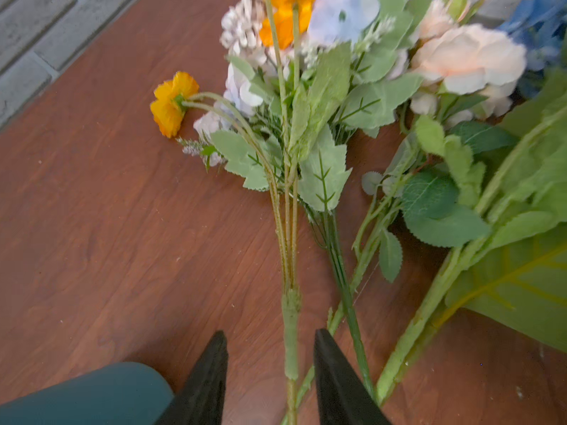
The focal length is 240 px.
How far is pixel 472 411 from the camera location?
6.24 inches

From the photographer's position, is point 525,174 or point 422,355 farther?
point 422,355

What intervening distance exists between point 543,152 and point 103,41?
1.639ft

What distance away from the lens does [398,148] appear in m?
0.199

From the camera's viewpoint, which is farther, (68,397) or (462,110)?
(462,110)

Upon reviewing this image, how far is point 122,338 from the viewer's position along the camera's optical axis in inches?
7.98

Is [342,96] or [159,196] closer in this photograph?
[342,96]

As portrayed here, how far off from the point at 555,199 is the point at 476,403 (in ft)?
0.407

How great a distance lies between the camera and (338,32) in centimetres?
14.9

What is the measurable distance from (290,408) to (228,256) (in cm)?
11.2

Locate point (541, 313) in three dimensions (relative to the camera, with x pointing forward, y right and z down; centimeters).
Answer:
(13.0, 13.2, 4.8)

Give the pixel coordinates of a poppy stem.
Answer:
(291, 316)

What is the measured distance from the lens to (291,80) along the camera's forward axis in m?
0.159

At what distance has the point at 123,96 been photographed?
0.968ft

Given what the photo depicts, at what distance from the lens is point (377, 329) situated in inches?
7.04

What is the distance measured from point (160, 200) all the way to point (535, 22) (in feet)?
1.064

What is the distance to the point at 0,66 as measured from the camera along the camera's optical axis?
0.346m

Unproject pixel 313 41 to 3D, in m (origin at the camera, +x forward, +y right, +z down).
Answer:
(0.152, 0.019, -0.102)
